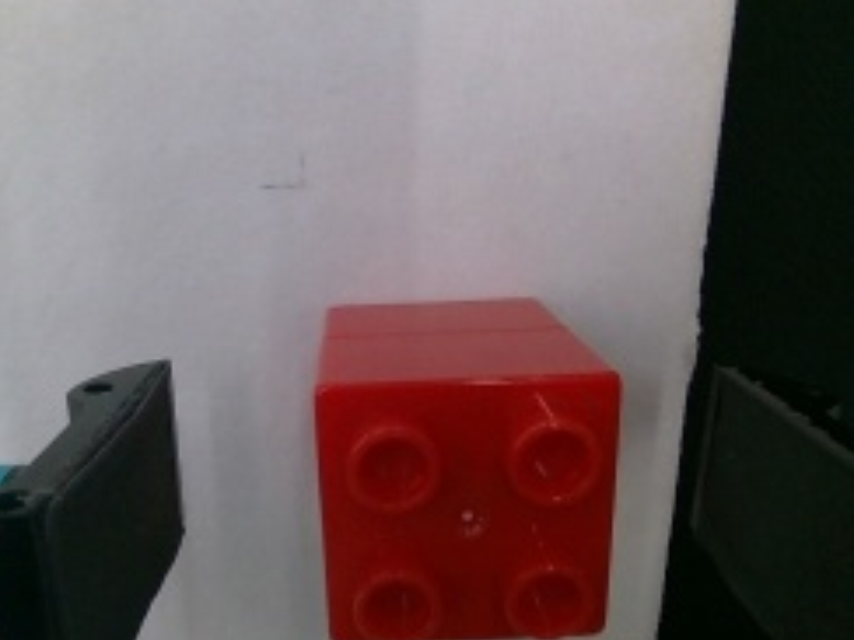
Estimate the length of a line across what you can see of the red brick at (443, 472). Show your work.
True size ≈ 3.0 cm
Opposite edges: (320, 477), (614, 466)
Size in the image = √((614 - 320)² + (477 - 466)²) = 294 px
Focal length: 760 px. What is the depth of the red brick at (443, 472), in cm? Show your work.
Depth = focal length · true size / size in the image = 760 · 3.0 / 294 = 7.8 cm
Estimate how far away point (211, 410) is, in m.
0.119
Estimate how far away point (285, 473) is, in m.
0.122
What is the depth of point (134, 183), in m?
0.110
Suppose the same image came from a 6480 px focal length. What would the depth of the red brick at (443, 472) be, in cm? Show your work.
Depth = focal length · true size / size in the image = 6480 · 3.0 / 294 = 66.1 cm
